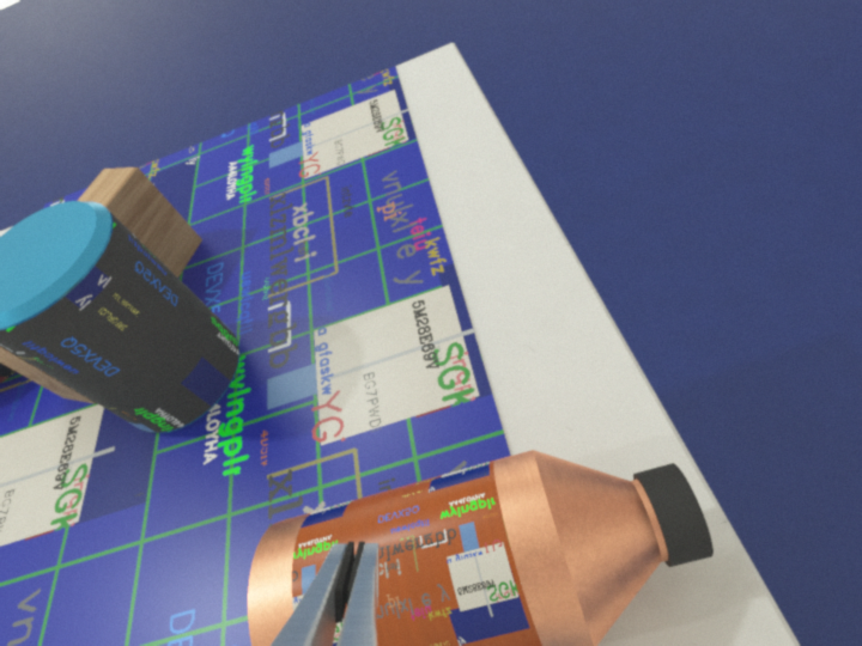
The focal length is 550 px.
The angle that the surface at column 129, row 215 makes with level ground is 90°.
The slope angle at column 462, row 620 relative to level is 38°.
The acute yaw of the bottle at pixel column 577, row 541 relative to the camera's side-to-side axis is 10°.
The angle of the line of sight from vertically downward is 39°.
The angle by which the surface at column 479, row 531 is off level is 2°.
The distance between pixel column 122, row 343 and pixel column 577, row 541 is 8.2 inches.
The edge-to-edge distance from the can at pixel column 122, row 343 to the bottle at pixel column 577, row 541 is 4.2 inches.
